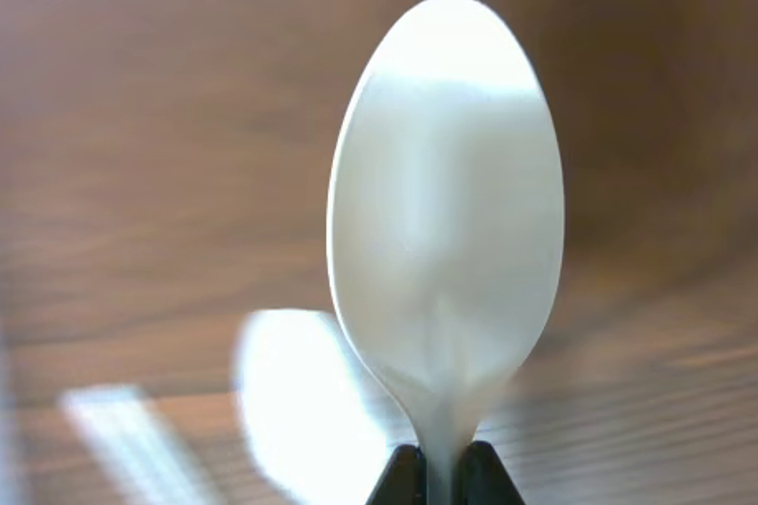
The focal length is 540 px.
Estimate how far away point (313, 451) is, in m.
0.183
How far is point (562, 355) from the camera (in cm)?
16.1
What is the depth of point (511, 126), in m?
0.085
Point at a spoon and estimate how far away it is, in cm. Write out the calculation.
Position in the image: (447, 170)
Edge pixels: (332, 292), (554, 292)
Size in the image = 554 - 332 = 222 px
True size ≈ 3.7 cm
Distance = focal length * true size / size in the image = 540 * 3.7 / 222 = 9.0 cm
